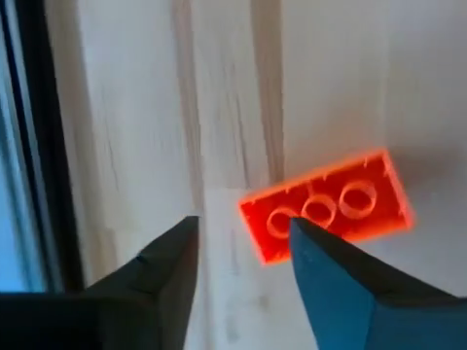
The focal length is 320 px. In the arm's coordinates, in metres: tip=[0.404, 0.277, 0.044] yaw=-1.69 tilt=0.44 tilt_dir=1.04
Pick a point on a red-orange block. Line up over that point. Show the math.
Red-orange block: at (326, 203)
Spot straight below the gripper: (271, 212)
Offset right in the picture: about 0.021 m
Offset up in the picture: about 0.006 m
Picture right, in the arm's axes = (cos(yaw), sin(yaw)) = (cos(-1.69), sin(-1.69)) = (-0.119, -0.993)
Picture up, in the arm's axes = (-sin(yaw), cos(yaw)) = (0.993, -0.119)
Move = offset right * picture right + offset up * picture up = 0.021 * (-0.119, -0.993) + 0.006 * (0.993, -0.119) = (0.003, -0.022) m
Target = tip + move = (0.404, 0.277) + (0.003, -0.022) = (0.407, 0.255) m
Distance to move = sqrt(0.003^2 + (-0.022)^2) = 0.022 m
Lined up to begin with (within 0.02 m)? 0.022 >= 0.02, so no
